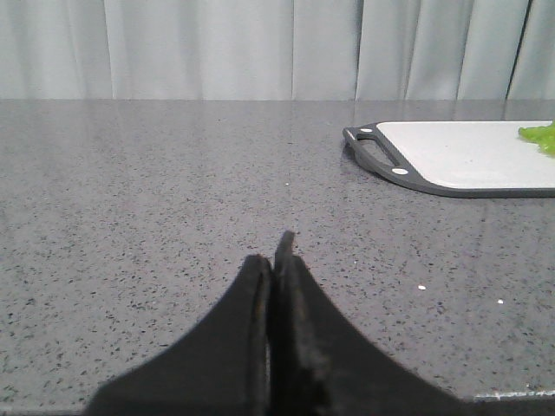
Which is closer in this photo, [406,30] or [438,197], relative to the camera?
[438,197]

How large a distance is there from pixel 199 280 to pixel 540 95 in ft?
2.58

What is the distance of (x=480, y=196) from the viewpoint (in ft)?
1.25

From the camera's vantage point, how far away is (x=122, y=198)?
0.38m

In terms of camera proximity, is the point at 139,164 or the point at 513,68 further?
the point at 513,68

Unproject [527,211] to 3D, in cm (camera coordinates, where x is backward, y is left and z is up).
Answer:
(-35.8, -20.8, -1.9)

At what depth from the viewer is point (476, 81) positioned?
0.77 meters

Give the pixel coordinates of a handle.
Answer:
[375, 150]

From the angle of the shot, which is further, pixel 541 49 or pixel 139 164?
pixel 541 49

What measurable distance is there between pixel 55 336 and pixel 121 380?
0.19 metres

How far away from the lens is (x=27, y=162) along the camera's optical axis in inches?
17.97

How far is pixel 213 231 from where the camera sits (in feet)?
1.06

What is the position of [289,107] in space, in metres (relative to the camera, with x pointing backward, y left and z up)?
(-0.714, -0.018, 0.136)

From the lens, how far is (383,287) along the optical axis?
0.26 meters

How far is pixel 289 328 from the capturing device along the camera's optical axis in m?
0.09

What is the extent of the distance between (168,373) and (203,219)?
0.28 meters

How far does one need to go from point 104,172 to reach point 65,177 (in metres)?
0.04

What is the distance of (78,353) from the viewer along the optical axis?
0.689 ft
